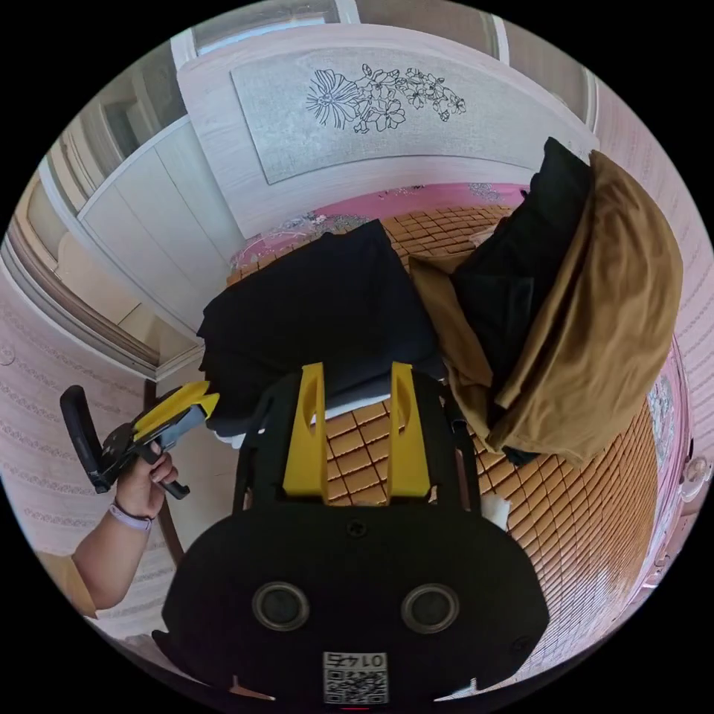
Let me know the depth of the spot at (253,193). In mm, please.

331 millimeters.

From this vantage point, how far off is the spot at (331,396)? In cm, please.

The depth is 18 centimeters.

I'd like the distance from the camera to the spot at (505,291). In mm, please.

124 millimeters from the camera.

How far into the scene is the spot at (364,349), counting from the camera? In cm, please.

18 centimeters.

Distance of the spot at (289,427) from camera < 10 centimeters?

Yes

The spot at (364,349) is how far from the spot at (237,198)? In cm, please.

About 47 centimeters.

